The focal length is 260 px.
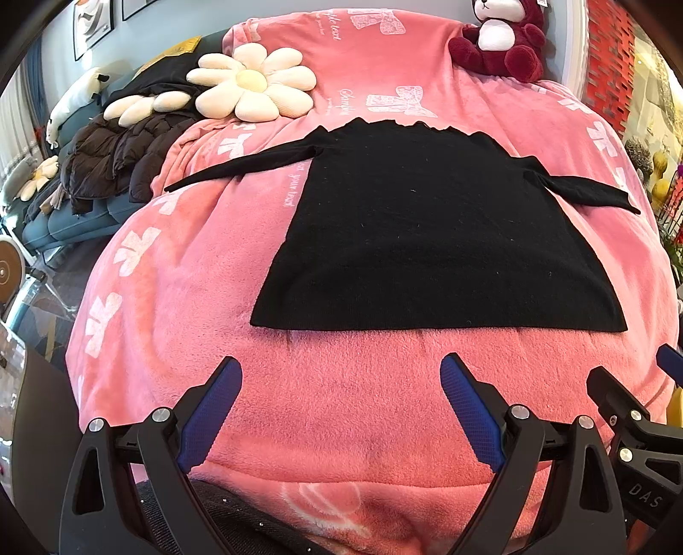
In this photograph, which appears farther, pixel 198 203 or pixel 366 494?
pixel 198 203

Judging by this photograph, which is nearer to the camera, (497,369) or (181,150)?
(497,369)

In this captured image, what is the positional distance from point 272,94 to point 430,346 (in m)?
0.981

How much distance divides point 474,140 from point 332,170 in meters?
0.350

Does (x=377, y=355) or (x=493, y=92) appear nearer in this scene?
(x=377, y=355)

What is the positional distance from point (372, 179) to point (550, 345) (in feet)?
0.932

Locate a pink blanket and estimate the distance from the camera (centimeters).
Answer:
(342, 405), 17.2 centimeters

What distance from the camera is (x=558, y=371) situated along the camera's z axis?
16.5cm

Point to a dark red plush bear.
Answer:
(500, 42)

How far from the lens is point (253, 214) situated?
0.329m

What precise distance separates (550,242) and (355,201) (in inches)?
9.63

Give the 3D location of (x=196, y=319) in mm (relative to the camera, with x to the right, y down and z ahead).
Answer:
(-146, 33, 234)

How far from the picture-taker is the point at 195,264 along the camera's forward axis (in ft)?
0.953

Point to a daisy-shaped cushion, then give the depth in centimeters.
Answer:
(251,87), 72.8 centimeters

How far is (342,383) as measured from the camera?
0.597 ft

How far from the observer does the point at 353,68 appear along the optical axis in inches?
31.17

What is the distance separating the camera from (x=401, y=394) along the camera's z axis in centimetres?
17.3

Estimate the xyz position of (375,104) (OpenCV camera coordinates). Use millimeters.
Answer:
(116, -636, 761)

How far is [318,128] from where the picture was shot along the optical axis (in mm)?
480

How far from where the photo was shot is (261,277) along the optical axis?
252mm
